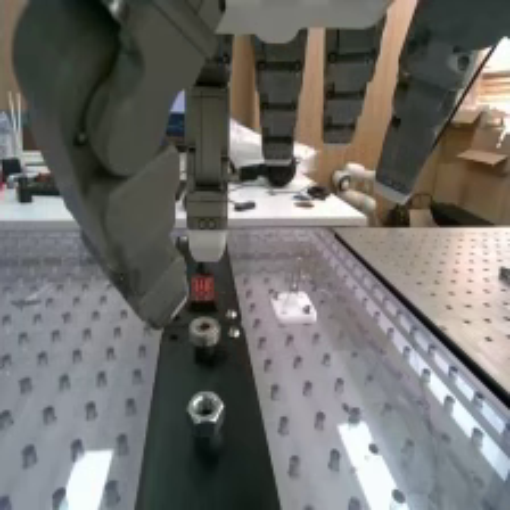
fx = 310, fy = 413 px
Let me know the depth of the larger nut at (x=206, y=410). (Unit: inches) 7.3in.
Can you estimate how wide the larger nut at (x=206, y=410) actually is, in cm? 1.9cm.
